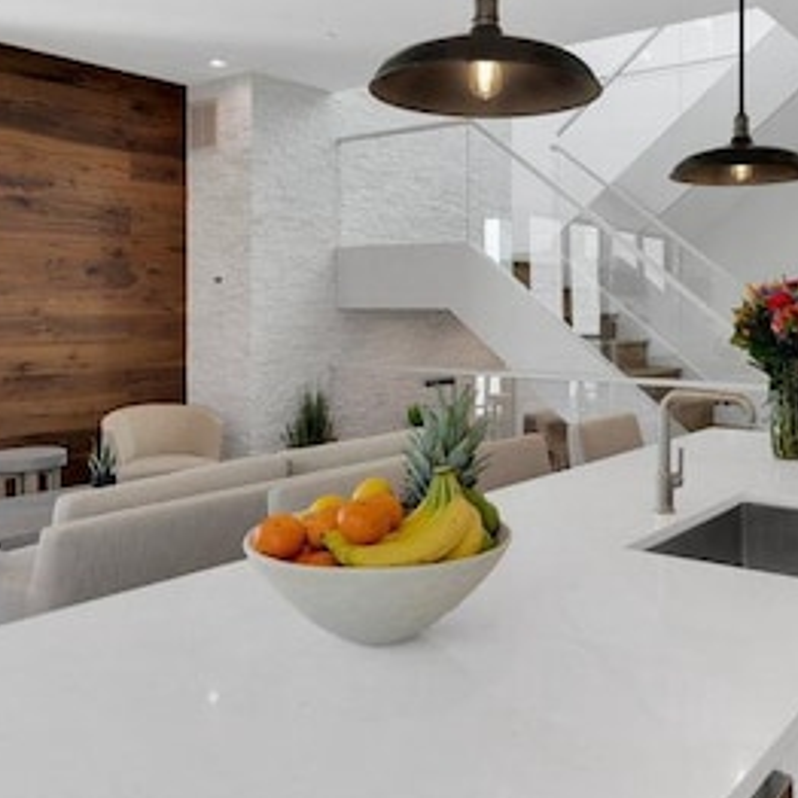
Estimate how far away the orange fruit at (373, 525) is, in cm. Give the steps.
Opposite edges: (337, 522), (400, 521)
True size ≈ 8.7 cm
Size in the image = sqrt((400 - 337)^2 + (522 - 521)^2) = 63 px
Focal length ≈ 940 px
Depth = focal length * true size / size in the image = 940 * 8.7 / 63 = 129.8 cm
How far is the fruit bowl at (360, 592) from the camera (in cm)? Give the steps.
Opposite edges: (246, 561), (507, 547)
True size ≈ 34.8 cm
Size in the image = sqrt((507 - 246)^2 + (561 - 547)^2) = 261 px
Depth = focal length * true size / size in the image = 940 * 34.8 / 261 = 125.3 cm
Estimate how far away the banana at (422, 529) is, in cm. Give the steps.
Opposite edges: (337, 563), (465, 491)
True size ≈ 20.3 cm
Size in the image = sqrt((465 - 337)^2 + (563 - 491)^2) = 147 px
Depth = focal length * true size / size in the image = 940 * 20.3 / 147 = 129.8 cm
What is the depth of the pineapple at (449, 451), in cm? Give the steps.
Opposite edges: (467, 387), (407, 508)
True size ≈ 20.5 cm
Size in the image = sqrt((467 - 407)^2 + (508 - 387)^2) = 135 px
Depth = focal length * true size / size in the image = 940 * 20.5 / 135 = 142.7 cm
